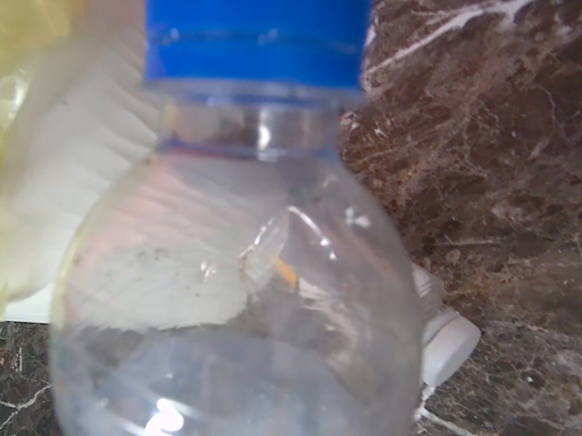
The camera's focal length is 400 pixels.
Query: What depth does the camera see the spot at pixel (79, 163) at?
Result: 7.0 in
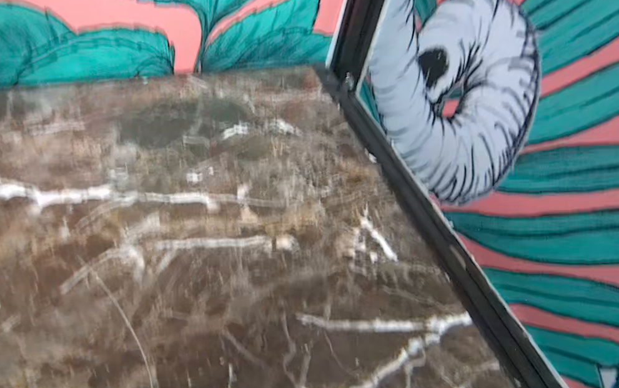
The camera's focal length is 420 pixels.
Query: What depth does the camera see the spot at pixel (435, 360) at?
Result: 11.1 in
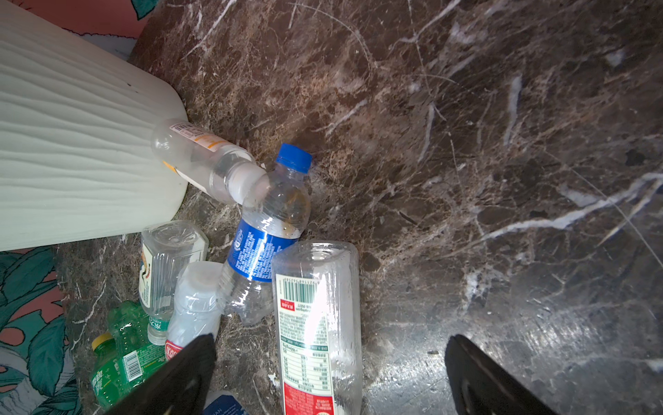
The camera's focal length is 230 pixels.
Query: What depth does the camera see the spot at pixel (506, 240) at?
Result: 6.3 in
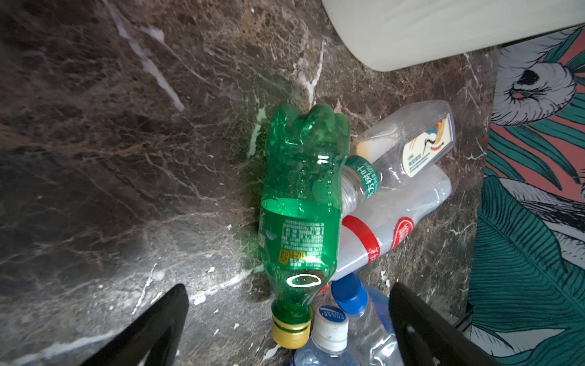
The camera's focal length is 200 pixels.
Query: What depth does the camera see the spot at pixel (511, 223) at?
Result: 21.8 in
